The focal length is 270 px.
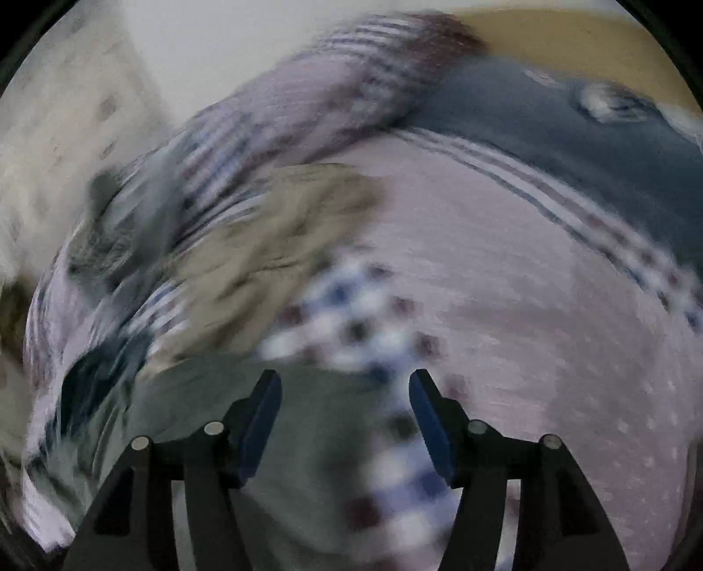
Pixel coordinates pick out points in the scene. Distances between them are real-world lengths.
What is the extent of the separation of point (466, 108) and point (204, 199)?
62.2 centimetres

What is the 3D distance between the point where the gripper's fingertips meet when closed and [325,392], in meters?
0.110

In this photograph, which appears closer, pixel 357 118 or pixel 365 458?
pixel 365 458

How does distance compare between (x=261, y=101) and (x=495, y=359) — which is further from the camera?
(x=261, y=101)

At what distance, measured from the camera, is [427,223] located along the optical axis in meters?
0.328

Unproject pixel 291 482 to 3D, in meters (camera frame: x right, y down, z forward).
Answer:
(-0.045, 0.144, 0.180)

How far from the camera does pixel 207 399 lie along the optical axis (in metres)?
0.233

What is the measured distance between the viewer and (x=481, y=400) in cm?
18.2

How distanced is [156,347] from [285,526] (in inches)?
12.71

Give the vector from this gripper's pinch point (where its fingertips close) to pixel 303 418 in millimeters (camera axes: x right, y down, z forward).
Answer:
(-39, 62, 86)

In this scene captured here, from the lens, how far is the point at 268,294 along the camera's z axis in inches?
12.42

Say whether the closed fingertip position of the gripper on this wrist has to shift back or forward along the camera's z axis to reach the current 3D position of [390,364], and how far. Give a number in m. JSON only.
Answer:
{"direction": "forward", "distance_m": 0.100}

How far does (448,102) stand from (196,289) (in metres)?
0.654

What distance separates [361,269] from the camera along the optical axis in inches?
11.99

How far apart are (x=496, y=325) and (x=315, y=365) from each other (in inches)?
6.86

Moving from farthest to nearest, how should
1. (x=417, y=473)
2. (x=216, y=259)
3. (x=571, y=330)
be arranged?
(x=216, y=259) → (x=571, y=330) → (x=417, y=473)

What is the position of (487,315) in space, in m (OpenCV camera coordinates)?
(0.132, 0.011, 0.228)

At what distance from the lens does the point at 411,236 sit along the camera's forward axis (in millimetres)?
319

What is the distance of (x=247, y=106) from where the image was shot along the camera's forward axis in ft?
1.550

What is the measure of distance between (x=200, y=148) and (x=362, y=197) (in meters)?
0.419

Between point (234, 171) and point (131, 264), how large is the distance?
1.005 ft

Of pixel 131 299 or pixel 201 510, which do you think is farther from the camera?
pixel 131 299

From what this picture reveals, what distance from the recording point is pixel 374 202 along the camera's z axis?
392 millimetres

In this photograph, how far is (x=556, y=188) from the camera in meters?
0.295

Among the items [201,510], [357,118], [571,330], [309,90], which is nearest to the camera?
[201,510]

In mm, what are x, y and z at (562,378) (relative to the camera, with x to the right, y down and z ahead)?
(179, 62, 164)

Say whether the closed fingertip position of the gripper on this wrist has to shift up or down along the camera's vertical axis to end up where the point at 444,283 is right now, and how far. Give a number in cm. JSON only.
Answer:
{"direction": "up", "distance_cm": 5.7}
